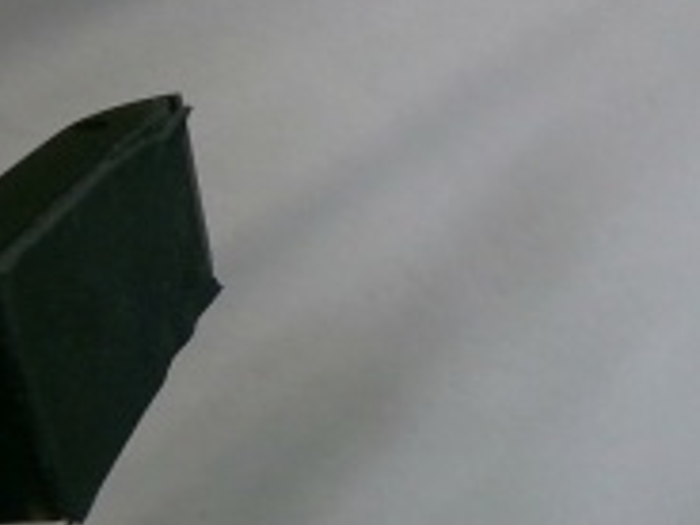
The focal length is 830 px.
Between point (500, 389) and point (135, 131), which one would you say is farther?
point (500, 389)

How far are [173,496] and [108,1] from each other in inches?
4.16

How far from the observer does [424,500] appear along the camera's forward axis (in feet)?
0.479

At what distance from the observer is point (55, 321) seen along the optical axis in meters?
0.078

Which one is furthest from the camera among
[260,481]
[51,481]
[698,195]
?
[698,195]

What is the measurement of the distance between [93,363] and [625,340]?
10.9 centimetres

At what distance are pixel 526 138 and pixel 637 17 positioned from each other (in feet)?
0.160

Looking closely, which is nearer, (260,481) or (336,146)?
(260,481)

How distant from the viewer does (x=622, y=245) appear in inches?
6.60

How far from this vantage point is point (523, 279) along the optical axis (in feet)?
0.537

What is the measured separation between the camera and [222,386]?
15.3cm

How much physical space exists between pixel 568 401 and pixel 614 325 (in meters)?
0.019

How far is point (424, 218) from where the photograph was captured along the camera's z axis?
0.168m

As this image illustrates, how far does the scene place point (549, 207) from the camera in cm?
17.1

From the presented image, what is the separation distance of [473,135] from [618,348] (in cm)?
5.5

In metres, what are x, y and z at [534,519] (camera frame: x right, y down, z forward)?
(0.033, 0.046, 0.145)

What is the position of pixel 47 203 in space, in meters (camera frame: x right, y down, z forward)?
(-0.026, -0.005, 0.080)

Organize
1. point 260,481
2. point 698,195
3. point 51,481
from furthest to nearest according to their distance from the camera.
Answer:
point 698,195, point 260,481, point 51,481

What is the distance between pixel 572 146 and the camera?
17.7 cm

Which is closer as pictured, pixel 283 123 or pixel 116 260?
pixel 116 260

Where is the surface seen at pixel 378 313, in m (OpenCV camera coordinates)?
(0.006, 0.010, 0.160)

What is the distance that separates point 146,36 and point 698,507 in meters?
0.147

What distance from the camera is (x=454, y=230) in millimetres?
168
